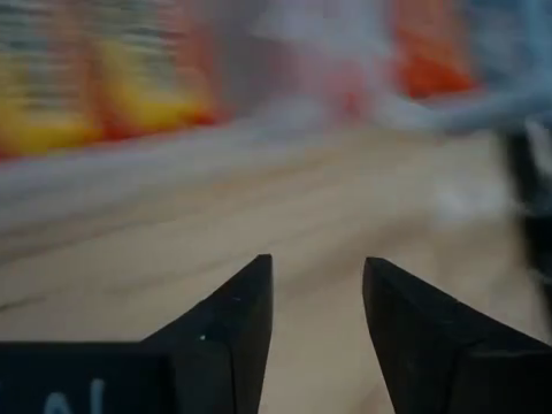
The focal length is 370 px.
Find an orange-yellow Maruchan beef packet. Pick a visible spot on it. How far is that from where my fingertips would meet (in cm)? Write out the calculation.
Where the fingertips would meet: at (323, 275), depth: about 11.0 cm
Orange-yellow Maruchan beef packet: at (146, 33), depth: about 24.4 cm
Forward = object depth - fingertip depth = 24.4 - 11.0 = 13.4 cm
Right of the fingertips: about -10.4 cm
Down from the fingertips: about -13.5 cm
Distance = sqrt(forward^2 + right^2 + down^2) = sqrt(13.4^2 + (-10.4)^2 + (-13.5)^2) = 21.7 cm
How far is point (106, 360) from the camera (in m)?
0.034
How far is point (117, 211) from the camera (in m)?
0.221
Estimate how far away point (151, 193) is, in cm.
23.4
